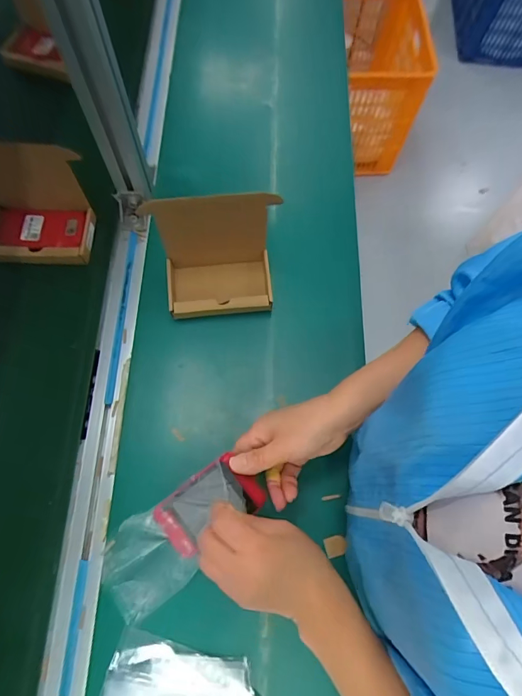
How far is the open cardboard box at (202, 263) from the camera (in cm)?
49.8
